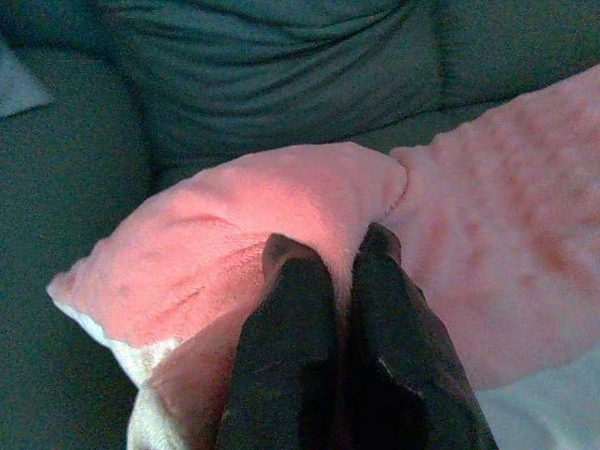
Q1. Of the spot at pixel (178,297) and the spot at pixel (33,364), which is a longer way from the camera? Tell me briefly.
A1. That's the spot at pixel (33,364).

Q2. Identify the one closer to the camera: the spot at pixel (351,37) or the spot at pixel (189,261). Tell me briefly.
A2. The closer one is the spot at pixel (189,261).

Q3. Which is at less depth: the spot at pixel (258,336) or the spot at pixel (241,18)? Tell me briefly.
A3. I'd say the spot at pixel (258,336).

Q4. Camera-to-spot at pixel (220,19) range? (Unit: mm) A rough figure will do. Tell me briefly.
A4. It's about 449 millimeters away.

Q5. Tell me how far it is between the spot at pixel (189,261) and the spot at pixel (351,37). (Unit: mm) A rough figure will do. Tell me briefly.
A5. roughly 481 millimeters

